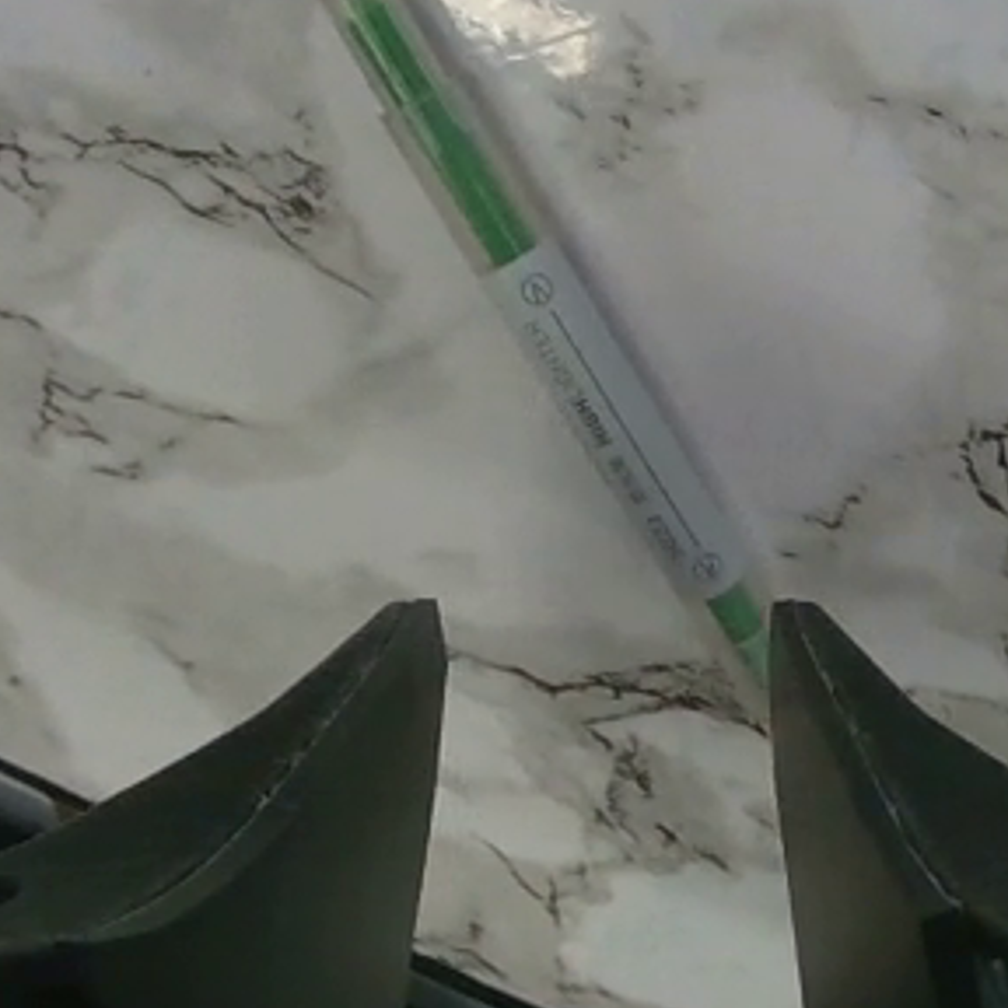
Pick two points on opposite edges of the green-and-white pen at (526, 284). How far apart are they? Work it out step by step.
Real size ≈ 1.1 cm
Edges: (497, 301), (573, 258)
Apparent size = √((573 − 497)² + (301 − 258)²) = 87 px
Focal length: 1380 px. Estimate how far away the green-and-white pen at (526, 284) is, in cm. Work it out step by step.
Depth = focal length × real size ÷ apparent size = 1380 × 1.1 ÷ 87 = 17.4 cm
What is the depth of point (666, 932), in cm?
21.2
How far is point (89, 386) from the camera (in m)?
0.180
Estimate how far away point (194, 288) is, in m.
0.170
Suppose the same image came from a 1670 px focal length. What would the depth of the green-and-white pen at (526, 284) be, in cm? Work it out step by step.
Depth = focal length × real size ÷ apparent size = 1670 × 1.1 ÷ 87 = 21.1 cm
